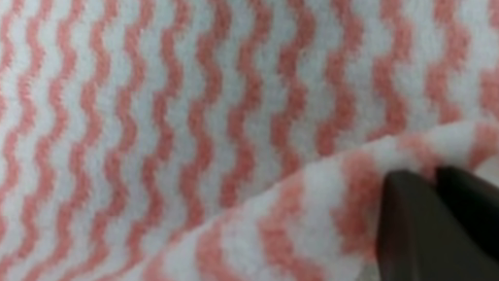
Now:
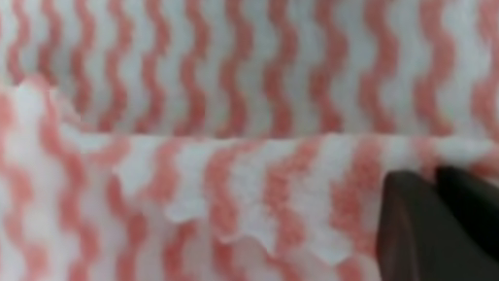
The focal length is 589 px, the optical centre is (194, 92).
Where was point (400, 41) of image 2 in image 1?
out of view
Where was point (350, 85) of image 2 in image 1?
out of view
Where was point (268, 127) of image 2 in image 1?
out of view
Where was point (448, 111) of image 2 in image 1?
out of view
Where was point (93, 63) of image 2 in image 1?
out of view
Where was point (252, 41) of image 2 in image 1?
out of view
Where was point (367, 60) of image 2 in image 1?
out of view
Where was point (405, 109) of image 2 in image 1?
out of view
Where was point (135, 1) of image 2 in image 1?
out of view
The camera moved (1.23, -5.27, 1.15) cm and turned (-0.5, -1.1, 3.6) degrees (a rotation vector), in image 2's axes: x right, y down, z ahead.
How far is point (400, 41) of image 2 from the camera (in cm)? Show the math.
In image 1: out of view, so can't triangulate
Estimated depth ≈ 16.3 cm
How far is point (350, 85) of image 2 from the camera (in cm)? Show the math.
In image 1: out of view, so can't triangulate
Estimated depth ≈ 16.7 cm
